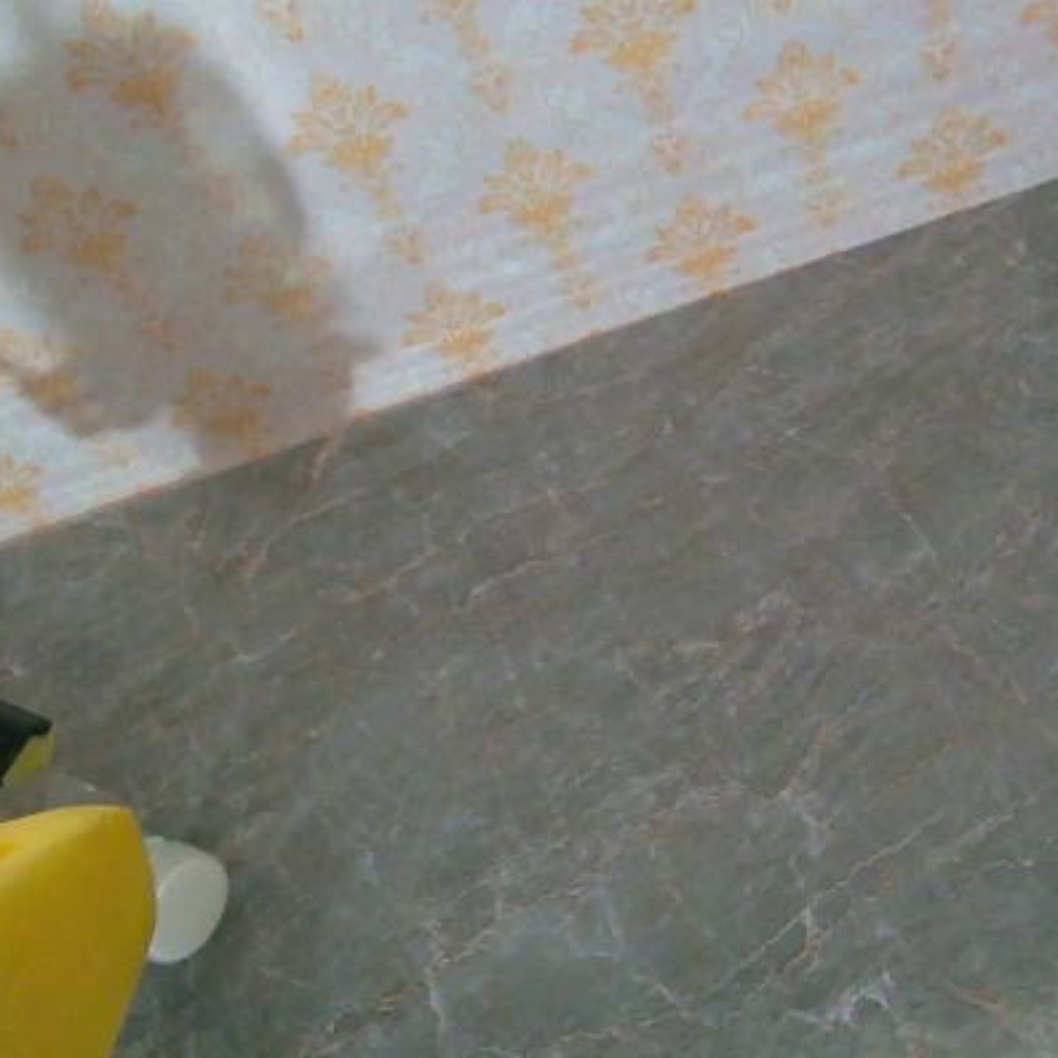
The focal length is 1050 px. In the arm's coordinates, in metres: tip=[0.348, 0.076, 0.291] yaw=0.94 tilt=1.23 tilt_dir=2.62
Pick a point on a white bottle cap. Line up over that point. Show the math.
White bottle cap: at (183, 899)
Going straight down, the gripper lands: below the image
Offset right in the image ≈ -0.277 m
Offset up in the image ≈ 0.117 m
Image right, in the arm's axes = (cos(yaw), sin(yaw)) = (cos(0.94), sin(0.94)) = (0.590, 0.808)
Image up, in the arm's axes = (-sin(yaw), cos(yaw)) = (-0.808, 0.590)
Move = offset right × image right + offset up × image up = -0.277 × (0.590, 0.808) + 0.117 × (-0.808, 0.590) = (-0.258, -0.155) m
Goal = tip + move = (0.348, 0.076) + (-0.258, -0.155) = (0.090, -0.079) m
Distance to move = √((-0.258)² + (-0.155)²) = 0.301 m
Lined up already (within 0.02 m)? 0.301 ≥ 0.02, so no
